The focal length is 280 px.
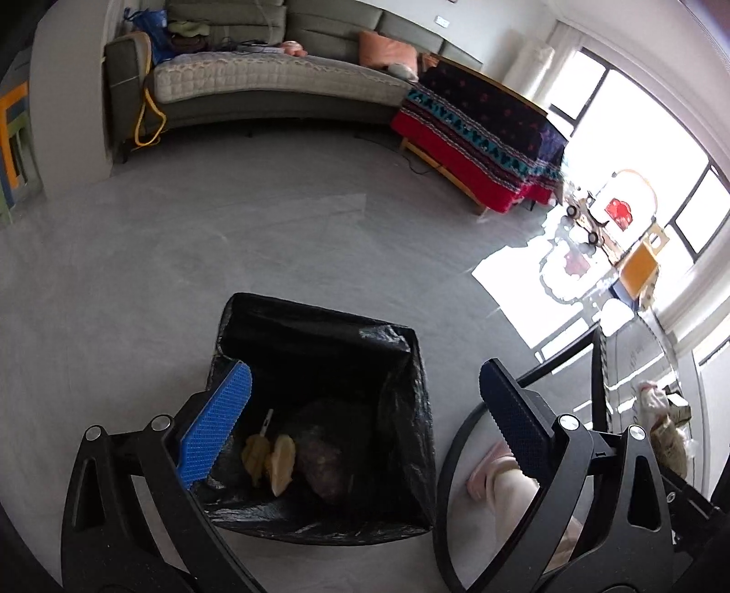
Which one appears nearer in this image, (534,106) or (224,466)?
(224,466)

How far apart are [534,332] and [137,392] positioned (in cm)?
126.2

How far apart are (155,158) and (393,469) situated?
4.447 feet

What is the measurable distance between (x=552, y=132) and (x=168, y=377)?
5.894 ft

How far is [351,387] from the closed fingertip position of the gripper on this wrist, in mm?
379

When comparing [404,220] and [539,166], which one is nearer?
[404,220]

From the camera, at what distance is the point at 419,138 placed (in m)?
1.42

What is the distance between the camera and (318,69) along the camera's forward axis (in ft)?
3.17

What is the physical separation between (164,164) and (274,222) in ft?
2.04

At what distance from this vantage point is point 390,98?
129.3cm

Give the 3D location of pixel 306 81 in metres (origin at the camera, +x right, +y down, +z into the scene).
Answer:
(-0.277, -0.963, 1.001)

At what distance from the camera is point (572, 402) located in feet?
2.60

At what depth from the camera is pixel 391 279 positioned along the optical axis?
0.86 meters

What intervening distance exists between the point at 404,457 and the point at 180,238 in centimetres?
78.5

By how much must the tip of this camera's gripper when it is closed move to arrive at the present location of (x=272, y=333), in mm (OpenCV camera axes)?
(-143, 27, 277)

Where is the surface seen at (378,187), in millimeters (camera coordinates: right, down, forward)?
(47, -464, 1189)

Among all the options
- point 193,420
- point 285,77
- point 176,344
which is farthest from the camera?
point 285,77

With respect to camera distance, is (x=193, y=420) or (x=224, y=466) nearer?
(x=193, y=420)

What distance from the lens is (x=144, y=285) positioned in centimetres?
55.2

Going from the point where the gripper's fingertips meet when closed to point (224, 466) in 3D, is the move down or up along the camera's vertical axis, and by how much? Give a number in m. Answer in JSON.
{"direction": "down", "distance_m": 0.193}

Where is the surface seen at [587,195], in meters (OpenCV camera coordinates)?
(2.347, -1.029, 2.182)

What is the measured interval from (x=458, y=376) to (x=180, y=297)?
75.0 cm

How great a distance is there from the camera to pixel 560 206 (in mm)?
2508

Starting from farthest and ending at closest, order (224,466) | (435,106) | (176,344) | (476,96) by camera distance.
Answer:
(435,106)
(476,96)
(176,344)
(224,466)

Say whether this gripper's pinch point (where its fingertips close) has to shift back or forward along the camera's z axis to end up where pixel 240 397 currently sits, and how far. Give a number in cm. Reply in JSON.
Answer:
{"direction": "back", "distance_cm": 3.6}

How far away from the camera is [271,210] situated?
87.1 centimetres

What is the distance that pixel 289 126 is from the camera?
1350mm
